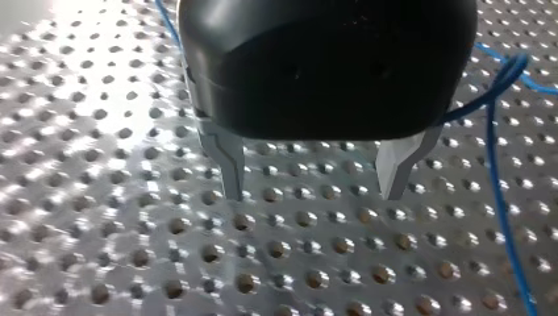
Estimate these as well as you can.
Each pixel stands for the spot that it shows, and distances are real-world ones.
- Euclidean distance the spot at pixel (78,249) to the spot at pixel (477,286): 16.8 centimeters
- the spot at pixel (213,249) depth estimate: 17.2 centimeters
- the spot at pixel (132,33) observed depth: 26.0 centimeters
- depth reading for the spot at pixel (477,286): 16.9 centimeters
